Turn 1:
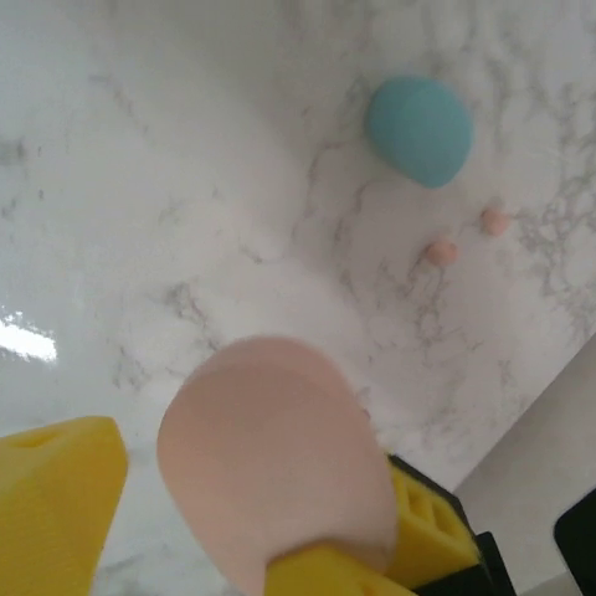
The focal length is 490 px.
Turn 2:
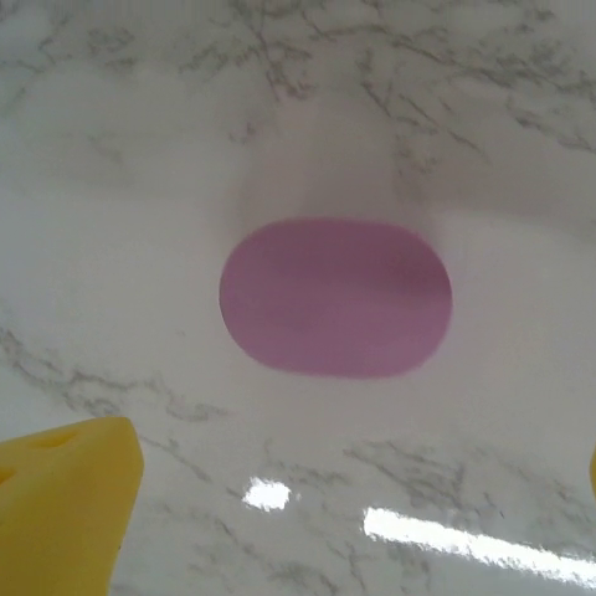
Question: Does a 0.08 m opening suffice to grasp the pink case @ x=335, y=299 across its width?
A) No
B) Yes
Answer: B

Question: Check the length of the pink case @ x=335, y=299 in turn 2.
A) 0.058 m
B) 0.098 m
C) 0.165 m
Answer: A

